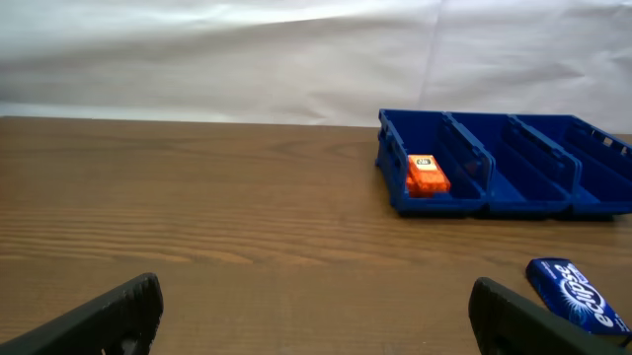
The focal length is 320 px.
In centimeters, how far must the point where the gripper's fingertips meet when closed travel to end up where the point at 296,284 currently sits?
20.9

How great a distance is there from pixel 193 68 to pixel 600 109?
2.406ft

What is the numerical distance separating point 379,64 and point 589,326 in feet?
1.41

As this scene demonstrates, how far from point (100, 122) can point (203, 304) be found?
0.48 meters

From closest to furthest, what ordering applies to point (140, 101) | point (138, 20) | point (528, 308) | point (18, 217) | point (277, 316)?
point (528, 308), point (277, 316), point (18, 217), point (138, 20), point (140, 101)

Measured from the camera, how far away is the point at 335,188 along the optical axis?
0.43 m

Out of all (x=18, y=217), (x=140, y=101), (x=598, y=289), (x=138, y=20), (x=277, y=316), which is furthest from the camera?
(x=140, y=101)

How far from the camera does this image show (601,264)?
13.02 inches

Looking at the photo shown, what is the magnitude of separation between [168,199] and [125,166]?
118mm

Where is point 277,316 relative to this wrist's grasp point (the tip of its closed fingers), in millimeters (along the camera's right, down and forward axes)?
(-26, 80, 171)

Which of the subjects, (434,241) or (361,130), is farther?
(361,130)

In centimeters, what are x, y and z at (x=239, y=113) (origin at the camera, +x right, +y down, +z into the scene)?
(-12.7, -11.8, 58.5)

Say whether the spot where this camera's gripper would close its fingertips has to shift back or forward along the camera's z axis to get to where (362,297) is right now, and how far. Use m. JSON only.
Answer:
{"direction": "forward", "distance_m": 0.190}

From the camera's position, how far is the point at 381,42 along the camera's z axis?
515 millimetres

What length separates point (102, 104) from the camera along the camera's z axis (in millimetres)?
582

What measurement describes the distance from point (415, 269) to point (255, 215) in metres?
0.19

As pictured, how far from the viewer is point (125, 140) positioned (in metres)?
0.53

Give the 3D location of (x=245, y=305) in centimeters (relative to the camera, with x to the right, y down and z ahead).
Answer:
(-5.5, 11.0, 27.5)

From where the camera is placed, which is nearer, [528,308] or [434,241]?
[528,308]

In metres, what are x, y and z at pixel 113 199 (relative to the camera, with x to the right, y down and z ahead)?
(-0.242, 0.026, 0.392)

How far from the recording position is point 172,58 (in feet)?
1.74

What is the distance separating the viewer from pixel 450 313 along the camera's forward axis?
0.28 metres

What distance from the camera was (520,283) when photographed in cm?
30.6

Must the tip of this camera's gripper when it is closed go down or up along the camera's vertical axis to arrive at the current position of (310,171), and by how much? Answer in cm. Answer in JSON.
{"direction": "up", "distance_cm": 4.6}

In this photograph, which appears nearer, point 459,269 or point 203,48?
point 459,269

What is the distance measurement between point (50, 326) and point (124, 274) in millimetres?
266

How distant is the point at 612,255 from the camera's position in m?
0.34
